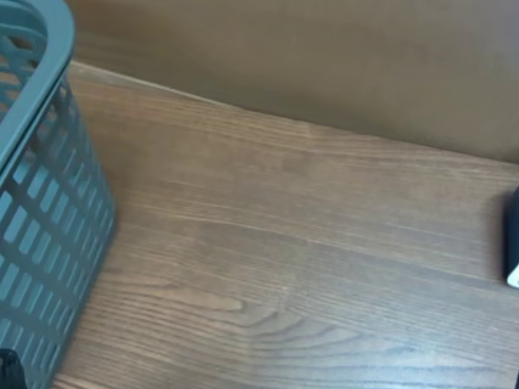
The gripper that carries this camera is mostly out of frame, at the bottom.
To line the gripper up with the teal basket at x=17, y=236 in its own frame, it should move 0.178 m to the left and 0.092 m down.
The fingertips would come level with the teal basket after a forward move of 0.222 m.
